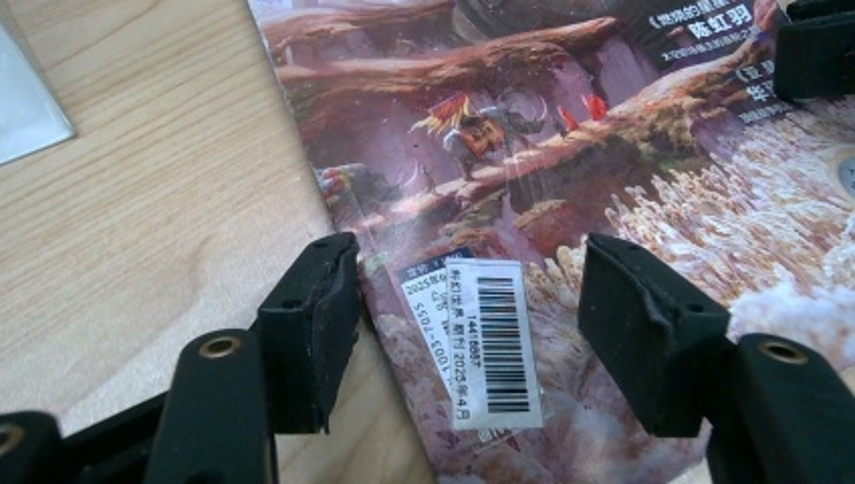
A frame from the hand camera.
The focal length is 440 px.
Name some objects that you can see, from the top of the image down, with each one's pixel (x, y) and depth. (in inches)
colorful magazine: [450, 138]; 5.2 in
white paper: [493, 355]; 4.2 in

